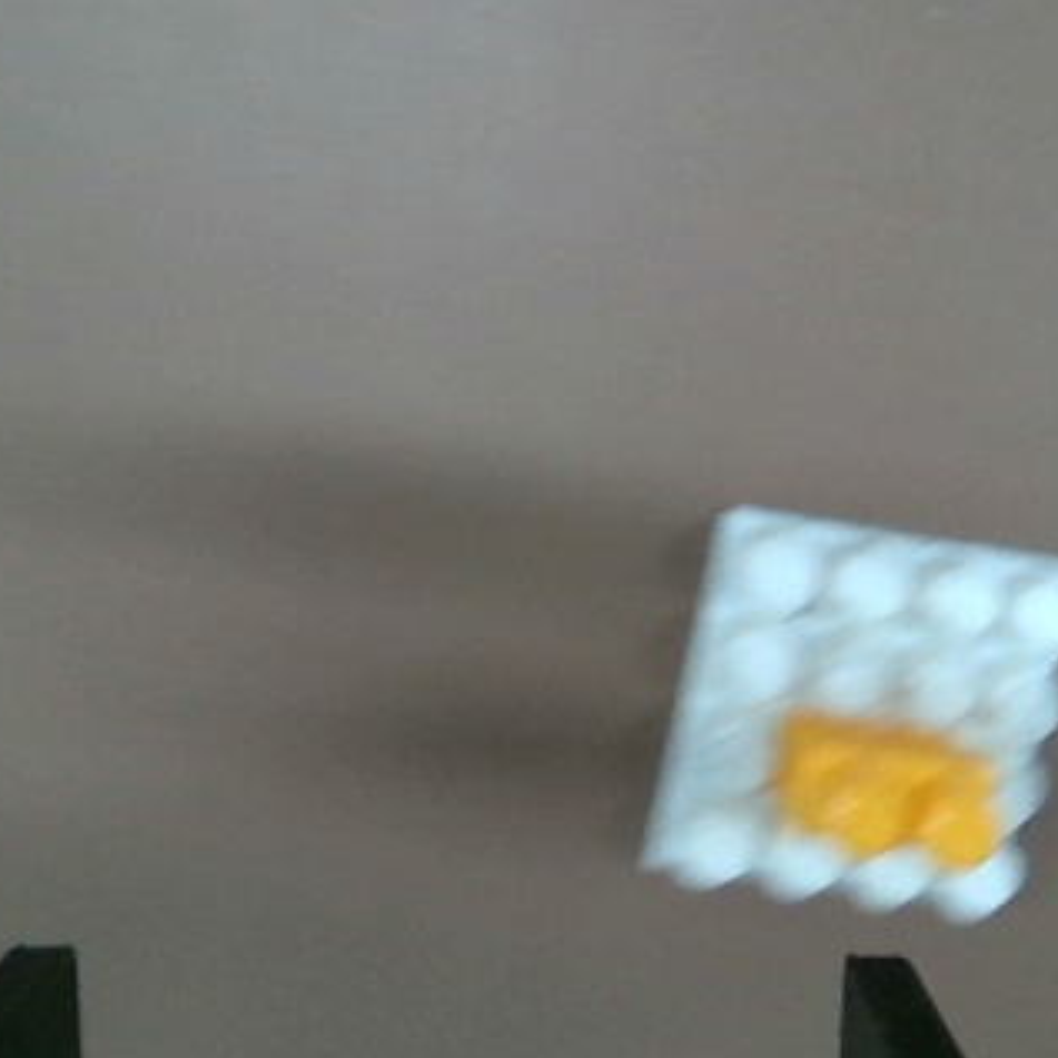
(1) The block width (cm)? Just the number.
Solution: 4.8
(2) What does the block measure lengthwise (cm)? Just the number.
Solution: 7.3
